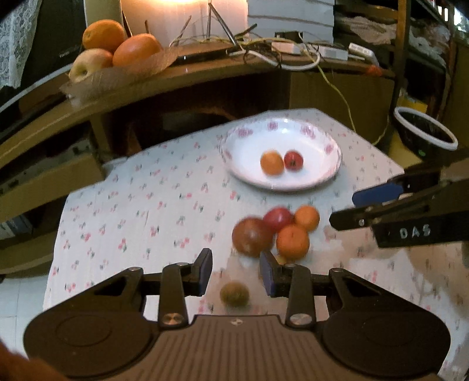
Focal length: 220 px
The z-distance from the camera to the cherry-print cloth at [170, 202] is 0.292 meters.
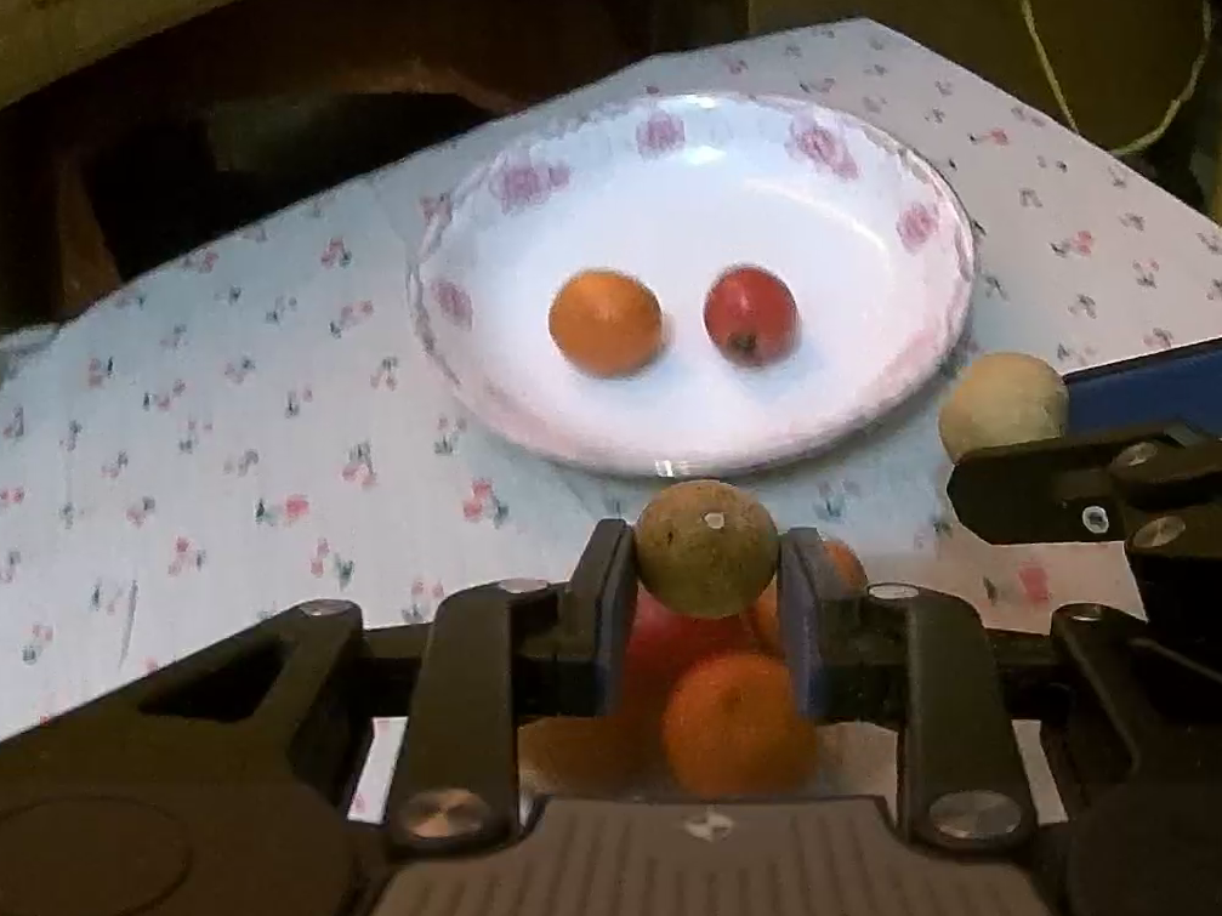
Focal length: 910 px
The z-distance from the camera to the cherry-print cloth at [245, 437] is 0.281 meters.
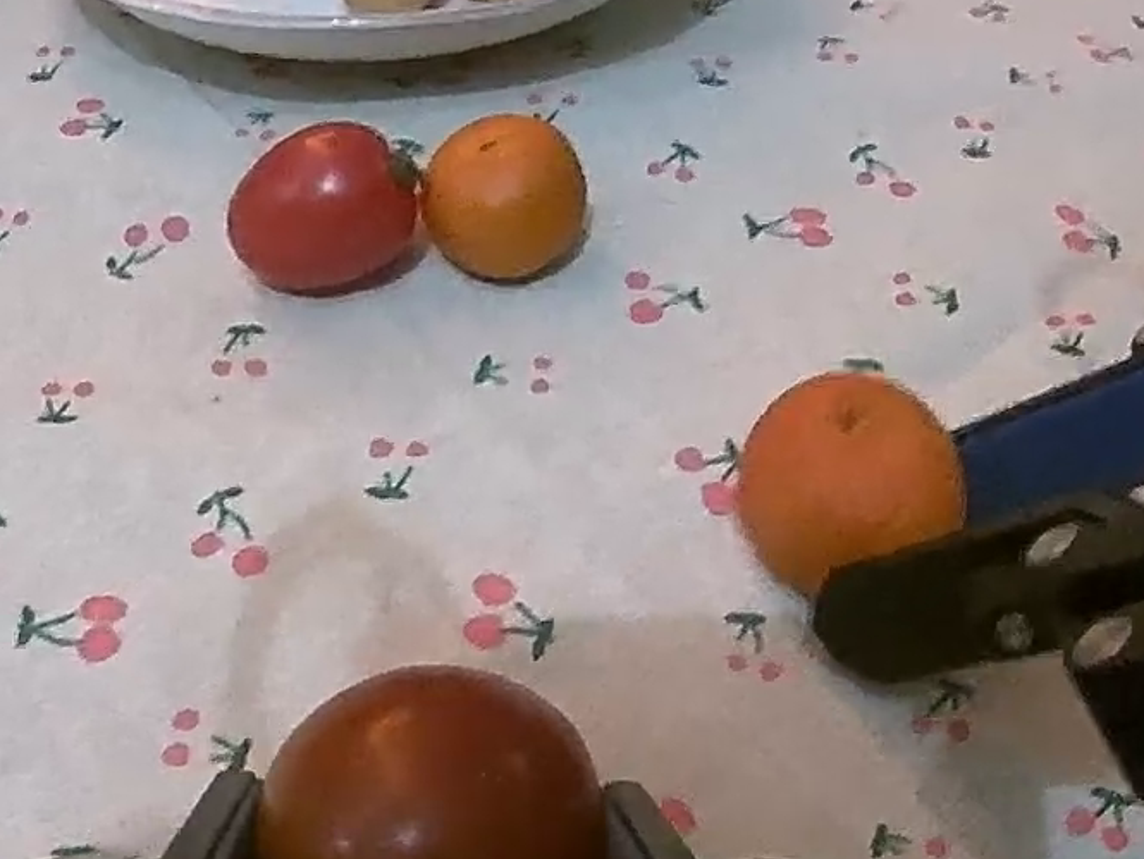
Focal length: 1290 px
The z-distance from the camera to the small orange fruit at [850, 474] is 0.180 meters.
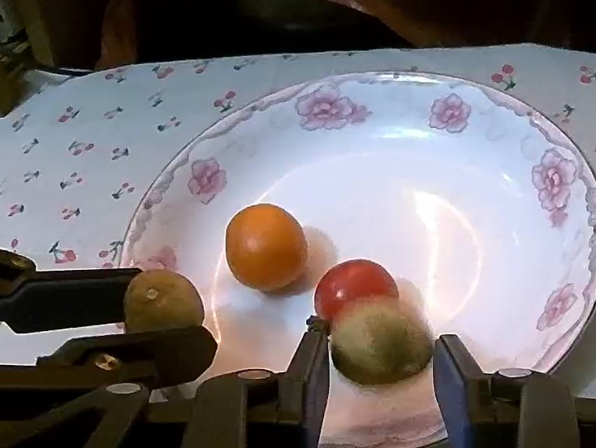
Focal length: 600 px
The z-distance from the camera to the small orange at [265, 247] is 0.220 meters.
